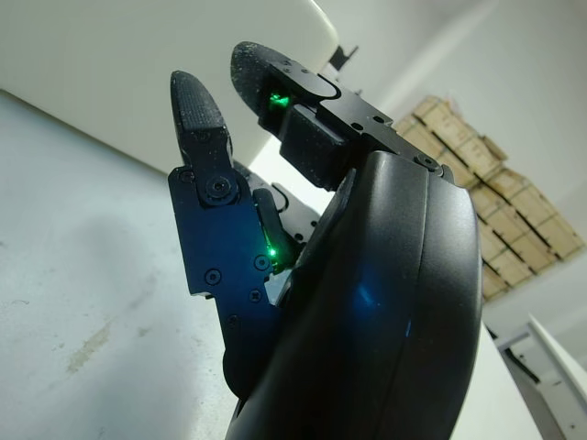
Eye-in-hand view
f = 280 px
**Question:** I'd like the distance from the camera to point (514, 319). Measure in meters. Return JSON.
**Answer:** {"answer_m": 3.483}

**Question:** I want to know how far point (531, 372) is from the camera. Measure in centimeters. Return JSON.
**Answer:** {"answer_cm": 310.6}

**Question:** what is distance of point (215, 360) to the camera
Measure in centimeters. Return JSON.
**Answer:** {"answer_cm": 16.6}

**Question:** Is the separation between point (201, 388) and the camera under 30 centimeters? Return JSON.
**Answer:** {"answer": true}

